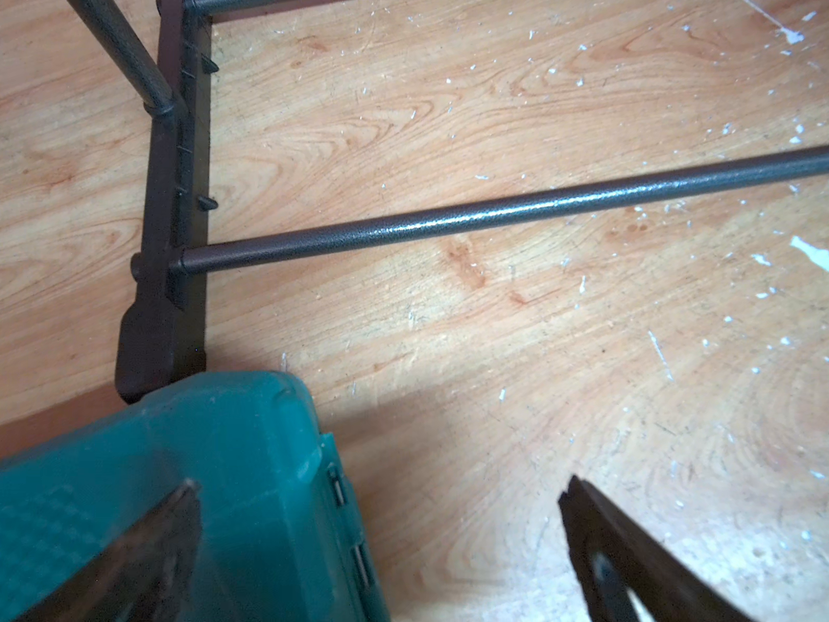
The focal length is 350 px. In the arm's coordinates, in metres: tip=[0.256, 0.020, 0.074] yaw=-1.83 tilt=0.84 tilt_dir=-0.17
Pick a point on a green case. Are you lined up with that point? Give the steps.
Green case: at (132, 488)
Spot straight below the gripper: (383, 480)
Error right in the picture ≈ -0.075 m
Error up in the picture ≈ 0.002 m
Picture right, in the arm's axes = (cos(yaw), sin(yaw)) = (cos(-1.83), sin(-1.83)) = (-0.256, -0.967)
Picture up, in the arm's axes = (-sin(yaw), cos(yaw)) = (0.967, -0.256)
Move = error right * picture right + error up * picture up = -0.075 * (-0.256, -0.967) + 0.002 * (0.967, -0.256) = (0.021, 0.072) m
Target = tip + move = (0.256, 0.020) + (0.021, 0.072) = (0.277, 0.092) m
Distance to move = sqrt(0.021^2 + 0.072^2) = 0.075 m
Lined up (within 0.02 m)? 0.075 >= 0.02, so no
